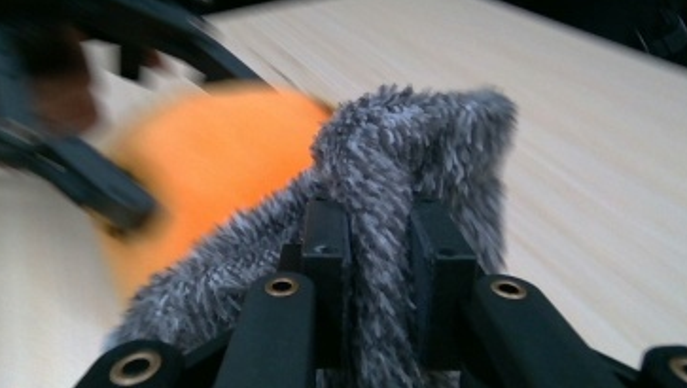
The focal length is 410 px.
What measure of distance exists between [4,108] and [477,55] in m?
0.410

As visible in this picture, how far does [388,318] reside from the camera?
0.260 feet

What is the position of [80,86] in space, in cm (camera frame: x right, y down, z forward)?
(-12.7, -5.2, 19.3)

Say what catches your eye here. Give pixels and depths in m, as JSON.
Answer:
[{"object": "grey fur", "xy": [402, 154], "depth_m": 0.094}]

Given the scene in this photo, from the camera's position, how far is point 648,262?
23.5cm

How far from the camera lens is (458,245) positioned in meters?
0.075

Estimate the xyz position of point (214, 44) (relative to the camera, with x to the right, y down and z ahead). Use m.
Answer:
(-0.054, -0.062, 0.169)

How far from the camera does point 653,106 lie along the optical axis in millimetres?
360

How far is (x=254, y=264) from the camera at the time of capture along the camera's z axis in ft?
0.306

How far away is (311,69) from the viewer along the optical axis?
40.1 cm

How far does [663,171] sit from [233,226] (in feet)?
1.048

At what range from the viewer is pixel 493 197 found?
0.341 feet

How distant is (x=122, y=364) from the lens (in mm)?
54

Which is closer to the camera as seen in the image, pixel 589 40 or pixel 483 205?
pixel 483 205

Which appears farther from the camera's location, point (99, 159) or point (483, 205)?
point (99, 159)

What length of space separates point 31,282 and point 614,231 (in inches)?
13.10

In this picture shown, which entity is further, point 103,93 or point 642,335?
point 103,93

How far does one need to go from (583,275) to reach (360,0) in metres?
0.456
